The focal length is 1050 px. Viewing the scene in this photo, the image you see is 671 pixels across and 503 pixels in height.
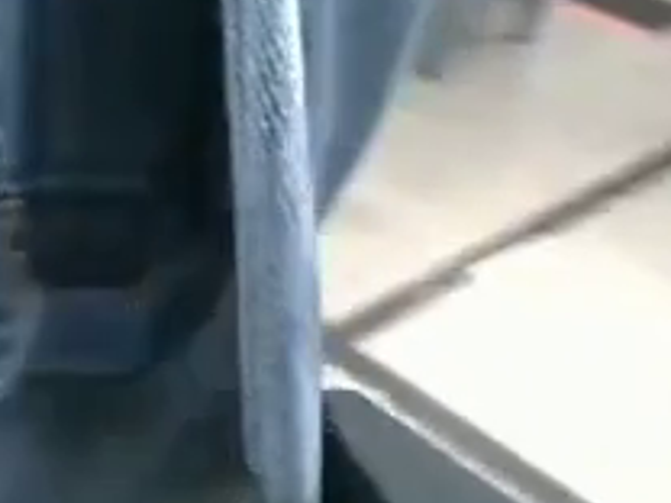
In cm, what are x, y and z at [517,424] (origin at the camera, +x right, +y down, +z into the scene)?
(35.1, 34.0, 212.3)

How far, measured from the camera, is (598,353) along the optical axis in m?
2.36

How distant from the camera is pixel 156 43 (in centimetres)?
13.3

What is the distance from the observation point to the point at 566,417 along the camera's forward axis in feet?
7.11

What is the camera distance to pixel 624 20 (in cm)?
418.1

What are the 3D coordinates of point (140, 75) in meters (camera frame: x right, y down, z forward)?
(-0.026, -0.023, 0.135)

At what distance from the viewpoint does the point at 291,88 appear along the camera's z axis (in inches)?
3.65

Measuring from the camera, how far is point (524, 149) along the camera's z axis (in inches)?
123.94

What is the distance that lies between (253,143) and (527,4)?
12.658 ft

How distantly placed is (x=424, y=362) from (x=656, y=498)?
1.697ft

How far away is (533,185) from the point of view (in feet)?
9.72

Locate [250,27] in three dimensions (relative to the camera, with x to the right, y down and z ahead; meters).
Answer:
(-0.008, -0.020, 0.092)

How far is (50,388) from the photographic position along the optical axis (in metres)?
0.16

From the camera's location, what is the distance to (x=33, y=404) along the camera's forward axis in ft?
0.53

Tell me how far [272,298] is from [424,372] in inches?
84.39

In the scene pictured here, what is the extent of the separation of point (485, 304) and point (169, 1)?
235.2cm
